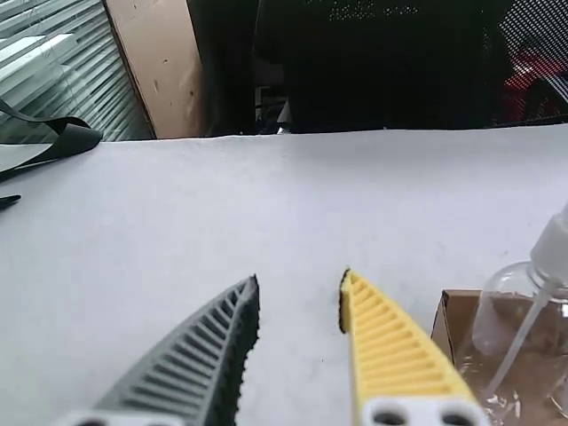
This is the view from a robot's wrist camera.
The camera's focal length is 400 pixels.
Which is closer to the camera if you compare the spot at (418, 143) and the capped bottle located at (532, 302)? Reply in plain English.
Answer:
Of the spot at (418, 143) and the capped bottle located at (532, 302), the shallower in depth is the capped bottle located at (532, 302).
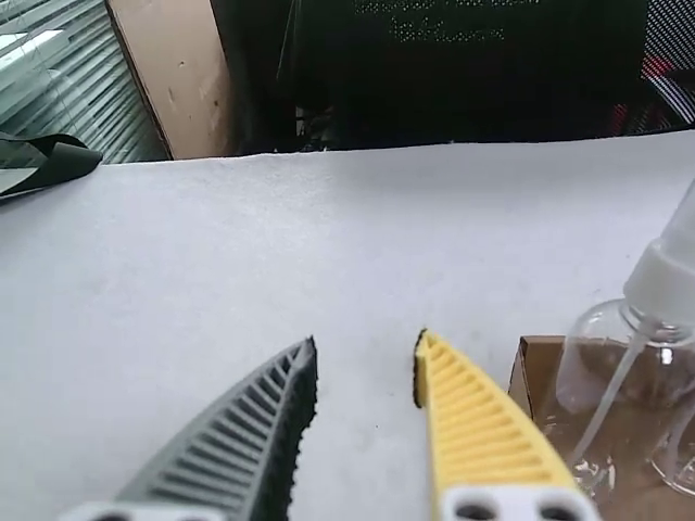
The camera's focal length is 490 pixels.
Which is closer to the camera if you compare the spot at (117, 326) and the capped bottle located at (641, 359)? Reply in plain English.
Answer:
Of the spot at (117, 326) and the capped bottle located at (641, 359), the shallower in depth is the capped bottle located at (641, 359).
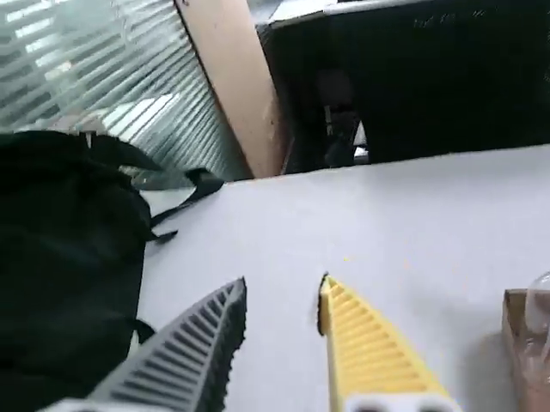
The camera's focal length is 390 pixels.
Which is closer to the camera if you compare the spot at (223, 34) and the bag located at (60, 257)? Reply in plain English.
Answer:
Of the spot at (223, 34) and the bag located at (60, 257), the shallower in depth is the bag located at (60, 257).
